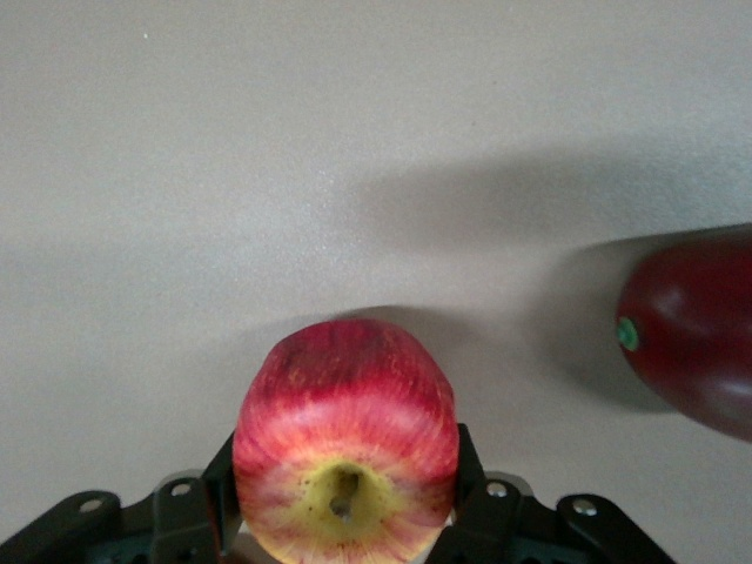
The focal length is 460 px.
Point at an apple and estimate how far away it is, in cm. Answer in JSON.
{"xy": [346, 443], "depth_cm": 11.4}
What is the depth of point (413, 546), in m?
0.121
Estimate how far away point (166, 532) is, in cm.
9.1
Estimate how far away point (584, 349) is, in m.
0.166
